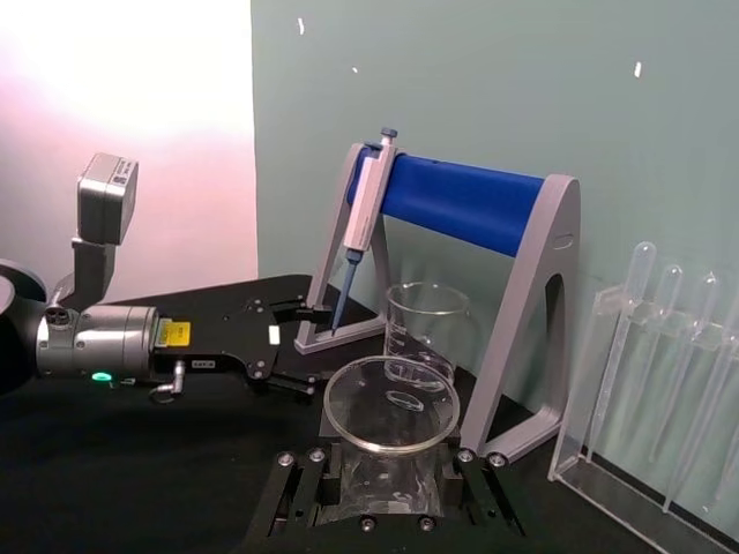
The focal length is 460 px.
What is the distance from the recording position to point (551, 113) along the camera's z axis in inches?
17.71

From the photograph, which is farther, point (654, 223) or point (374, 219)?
point (374, 219)

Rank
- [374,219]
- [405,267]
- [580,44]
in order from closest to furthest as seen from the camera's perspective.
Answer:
1. [580,44]
2. [374,219]
3. [405,267]

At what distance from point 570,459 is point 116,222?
43.0 cm

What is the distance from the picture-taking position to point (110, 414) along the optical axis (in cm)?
46.6

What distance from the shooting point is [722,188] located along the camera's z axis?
0.343 meters

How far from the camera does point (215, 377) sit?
0.540 m

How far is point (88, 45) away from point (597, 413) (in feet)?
3.288

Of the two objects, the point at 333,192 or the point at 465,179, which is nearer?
the point at 465,179

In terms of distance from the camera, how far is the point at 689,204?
0.363 meters

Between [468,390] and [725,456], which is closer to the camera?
[725,456]

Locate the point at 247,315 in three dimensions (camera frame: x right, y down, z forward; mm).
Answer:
(-103, 33, 393)

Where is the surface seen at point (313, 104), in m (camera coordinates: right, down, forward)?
(-0.096, -0.311, 0.816)

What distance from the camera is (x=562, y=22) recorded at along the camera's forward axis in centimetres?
42.6

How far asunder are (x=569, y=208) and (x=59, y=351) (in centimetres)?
39.8

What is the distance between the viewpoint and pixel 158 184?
3.205 ft

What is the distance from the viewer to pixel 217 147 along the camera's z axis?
3.327ft

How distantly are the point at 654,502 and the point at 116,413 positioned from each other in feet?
1.700

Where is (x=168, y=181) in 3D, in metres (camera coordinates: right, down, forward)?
(-0.433, -0.208, 0.986)

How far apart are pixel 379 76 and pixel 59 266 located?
0.762 m

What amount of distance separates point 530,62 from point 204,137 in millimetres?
751

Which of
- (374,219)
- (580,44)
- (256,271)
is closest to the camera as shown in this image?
(580,44)

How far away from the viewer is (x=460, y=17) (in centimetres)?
52.3
